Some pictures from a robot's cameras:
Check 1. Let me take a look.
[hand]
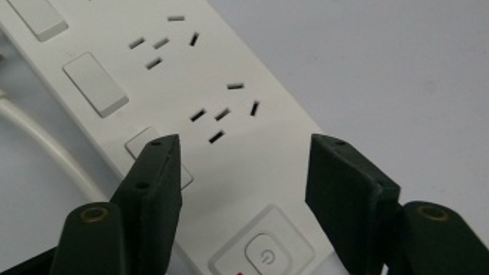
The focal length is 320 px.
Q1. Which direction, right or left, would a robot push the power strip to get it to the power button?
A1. right

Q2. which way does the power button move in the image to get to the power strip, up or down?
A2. up

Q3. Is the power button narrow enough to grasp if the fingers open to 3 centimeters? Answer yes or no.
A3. yes

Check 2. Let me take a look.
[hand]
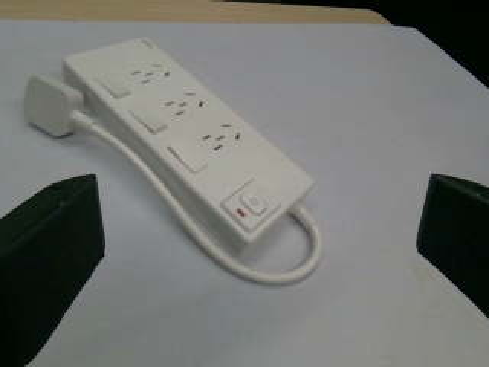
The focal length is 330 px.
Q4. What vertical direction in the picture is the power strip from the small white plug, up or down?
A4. down

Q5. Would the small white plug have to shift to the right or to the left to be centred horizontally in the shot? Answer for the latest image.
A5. right

